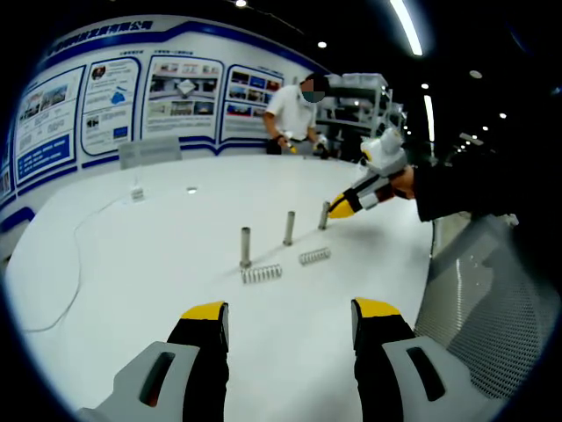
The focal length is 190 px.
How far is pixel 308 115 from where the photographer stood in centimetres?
145.5

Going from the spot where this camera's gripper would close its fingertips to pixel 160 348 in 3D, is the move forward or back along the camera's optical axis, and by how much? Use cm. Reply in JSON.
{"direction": "back", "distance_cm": 7.0}

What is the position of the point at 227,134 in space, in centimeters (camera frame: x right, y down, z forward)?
(-77.2, -109.5, 223.5)

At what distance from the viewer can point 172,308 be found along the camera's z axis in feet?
0.527

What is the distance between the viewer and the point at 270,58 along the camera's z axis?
2037 mm

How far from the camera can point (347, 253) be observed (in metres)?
0.307

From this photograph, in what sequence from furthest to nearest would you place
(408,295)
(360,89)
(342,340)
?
(360,89)
(408,295)
(342,340)

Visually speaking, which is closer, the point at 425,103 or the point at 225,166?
the point at 225,166

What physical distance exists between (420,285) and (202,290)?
32.6 centimetres

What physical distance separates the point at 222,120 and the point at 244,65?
34.09 inches

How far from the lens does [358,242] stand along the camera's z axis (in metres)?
0.347

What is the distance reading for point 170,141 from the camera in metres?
0.953

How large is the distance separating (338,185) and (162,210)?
2.138 ft

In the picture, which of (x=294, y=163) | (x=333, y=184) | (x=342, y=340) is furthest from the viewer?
(x=294, y=163)

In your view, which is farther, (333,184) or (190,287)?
(333,184)

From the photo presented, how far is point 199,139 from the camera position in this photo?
1.992 m

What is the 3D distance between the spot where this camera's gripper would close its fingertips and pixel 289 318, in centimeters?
8.2

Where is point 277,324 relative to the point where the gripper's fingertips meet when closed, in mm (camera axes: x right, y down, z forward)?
(-13, 54, 55)

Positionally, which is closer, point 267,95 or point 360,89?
point 360,89

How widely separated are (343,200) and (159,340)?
36.6 centimetres

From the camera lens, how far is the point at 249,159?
3.522 feet

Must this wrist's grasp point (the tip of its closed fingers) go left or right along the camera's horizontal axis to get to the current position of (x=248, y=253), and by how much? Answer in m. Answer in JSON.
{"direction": "left", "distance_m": 0.053}

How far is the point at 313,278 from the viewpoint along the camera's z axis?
0.244 meters

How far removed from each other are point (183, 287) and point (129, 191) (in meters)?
0.474

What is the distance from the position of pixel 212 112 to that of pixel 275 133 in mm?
1163

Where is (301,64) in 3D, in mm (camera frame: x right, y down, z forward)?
(273, -2620, 2435)

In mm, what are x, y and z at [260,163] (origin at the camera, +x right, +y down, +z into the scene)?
(-142, -296, 1004)
